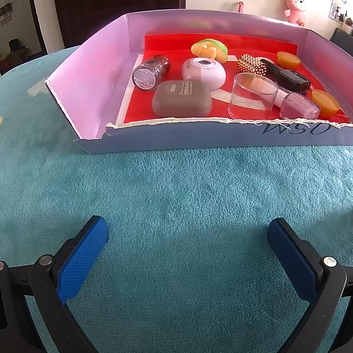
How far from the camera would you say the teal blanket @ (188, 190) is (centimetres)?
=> Roughly 12.3cm.
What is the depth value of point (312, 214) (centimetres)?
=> Roughly 10.7cm.
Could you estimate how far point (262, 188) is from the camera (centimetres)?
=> Roughly 12.0cm.
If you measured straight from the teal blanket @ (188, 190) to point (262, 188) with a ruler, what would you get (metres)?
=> Roughly 0.049m.
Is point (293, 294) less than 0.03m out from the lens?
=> No.
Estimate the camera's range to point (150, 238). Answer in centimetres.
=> Roughly 10.6cm.
